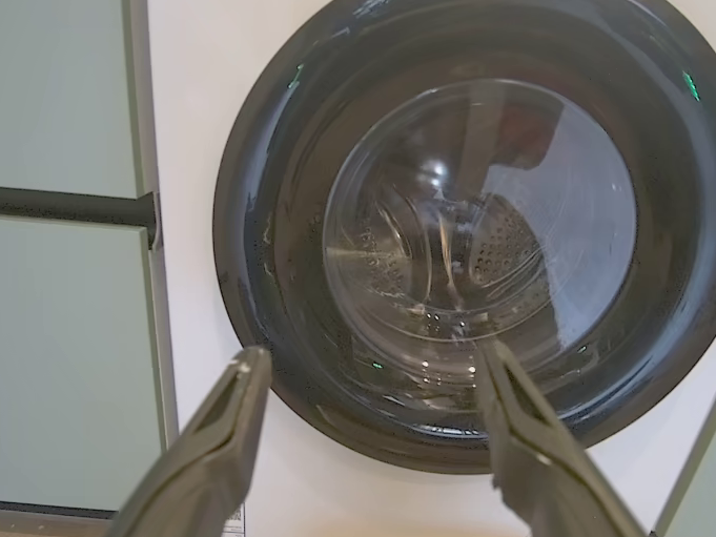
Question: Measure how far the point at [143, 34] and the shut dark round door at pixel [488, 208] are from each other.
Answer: Close to 13.2 inches.

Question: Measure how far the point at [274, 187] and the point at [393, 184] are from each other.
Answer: Close to 4.3 inches.

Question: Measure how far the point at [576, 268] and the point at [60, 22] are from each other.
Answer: Close to 20.1 inches.

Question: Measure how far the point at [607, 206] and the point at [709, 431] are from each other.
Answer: Close to 13.2 inches.

